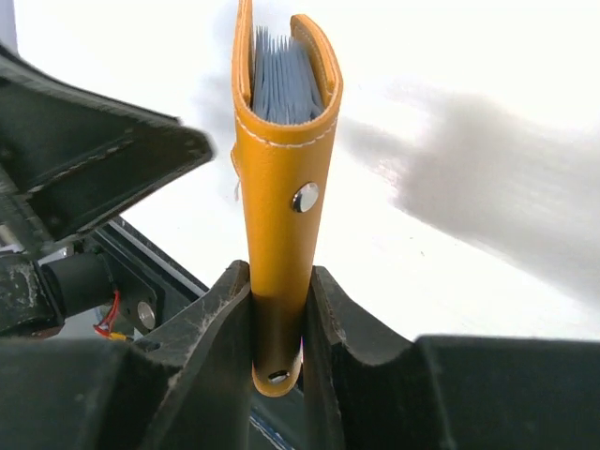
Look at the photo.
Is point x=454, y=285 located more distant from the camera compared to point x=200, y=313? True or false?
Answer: True.
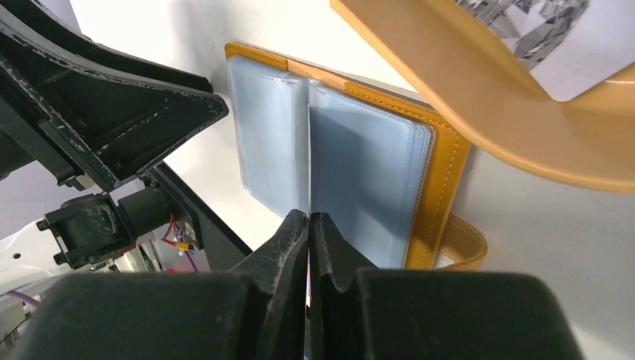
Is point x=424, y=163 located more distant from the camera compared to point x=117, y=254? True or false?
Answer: False.
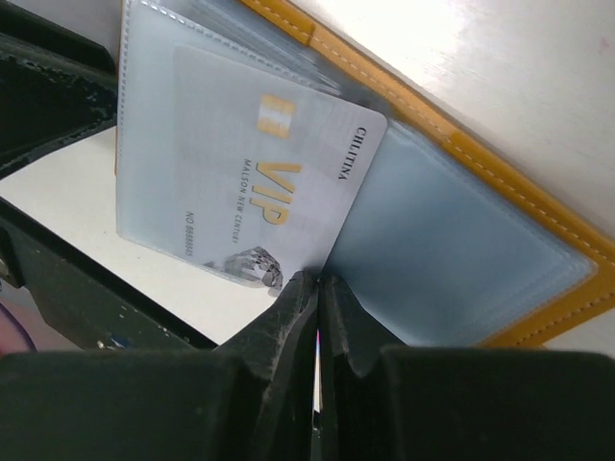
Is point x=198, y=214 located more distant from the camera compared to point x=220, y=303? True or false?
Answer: False.
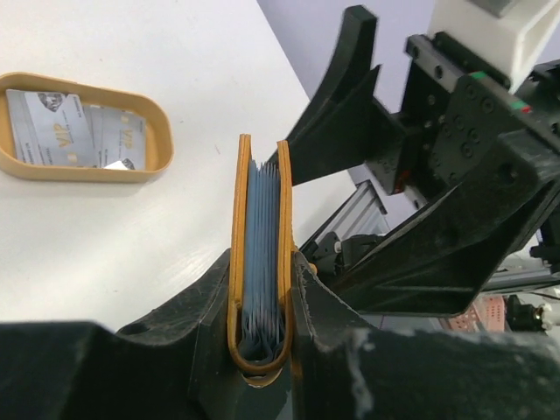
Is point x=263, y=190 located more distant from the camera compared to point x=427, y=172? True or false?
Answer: False.
